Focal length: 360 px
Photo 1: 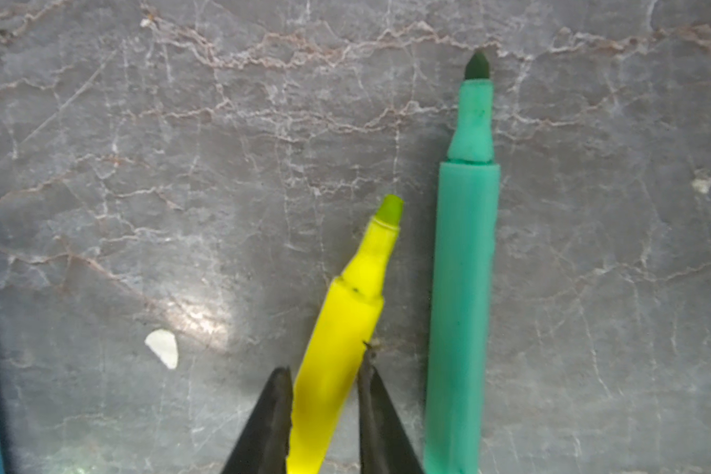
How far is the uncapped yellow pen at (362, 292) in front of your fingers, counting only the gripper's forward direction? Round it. The uncapped yellow pen at (362, 292) is 1 cm ahead.
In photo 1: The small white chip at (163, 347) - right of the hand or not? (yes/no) no
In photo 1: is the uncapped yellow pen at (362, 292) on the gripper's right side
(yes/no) yes
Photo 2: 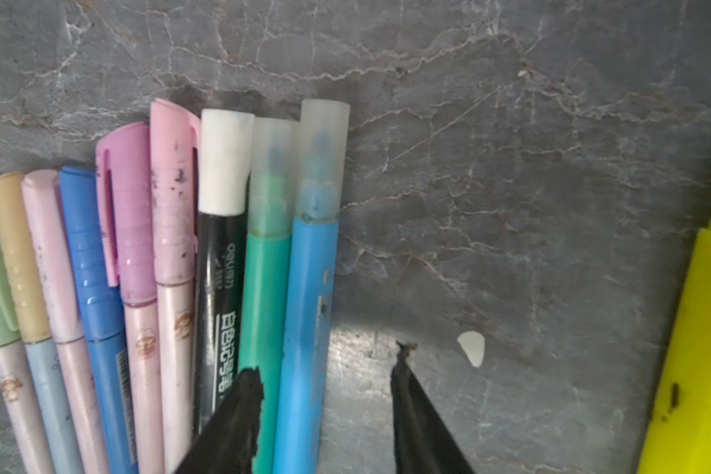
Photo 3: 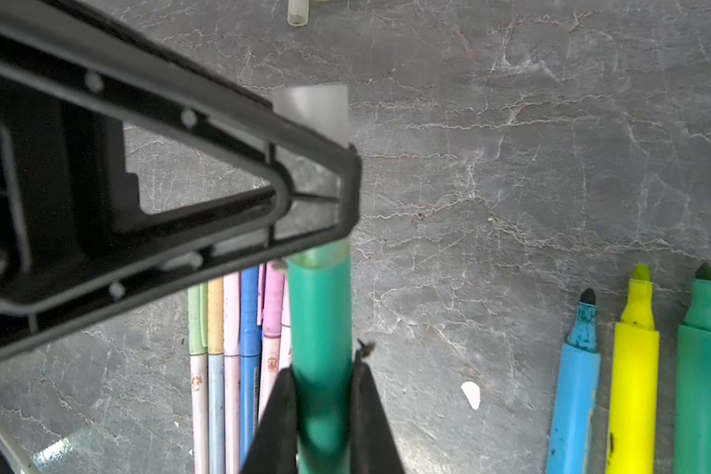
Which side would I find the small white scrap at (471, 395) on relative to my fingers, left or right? From what I can see, right.
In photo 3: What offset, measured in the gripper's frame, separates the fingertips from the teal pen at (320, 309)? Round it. Head 0 cm right, 3 cm up and 0 cm back.
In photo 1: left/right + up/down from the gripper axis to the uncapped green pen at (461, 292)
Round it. Approximately 4 cm right and 2 cm up.
